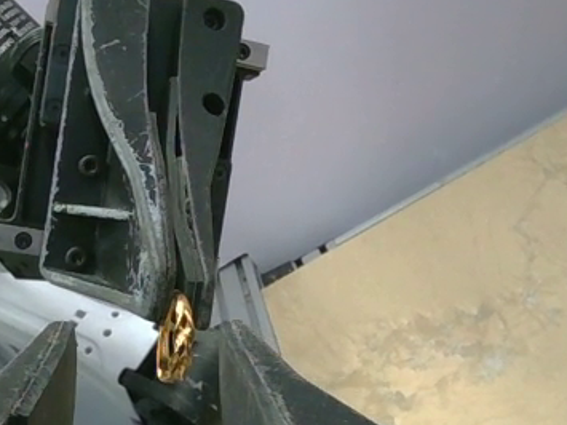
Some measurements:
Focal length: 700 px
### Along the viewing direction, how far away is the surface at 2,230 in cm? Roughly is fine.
Approximately 22 cm.

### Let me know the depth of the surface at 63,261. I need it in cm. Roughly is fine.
Approximately 21 cm.

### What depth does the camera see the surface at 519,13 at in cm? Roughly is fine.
Approximately 72 cm.

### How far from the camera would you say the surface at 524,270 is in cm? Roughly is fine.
Approximately 59 cm.

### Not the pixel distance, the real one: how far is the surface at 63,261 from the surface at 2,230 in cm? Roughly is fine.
Approximately 3 cm.

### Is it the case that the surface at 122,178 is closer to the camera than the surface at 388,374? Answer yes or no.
Yes.

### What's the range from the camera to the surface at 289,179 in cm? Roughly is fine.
Approximately 76 cm.

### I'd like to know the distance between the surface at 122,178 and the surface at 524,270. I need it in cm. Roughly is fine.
Approximately 45 cm.

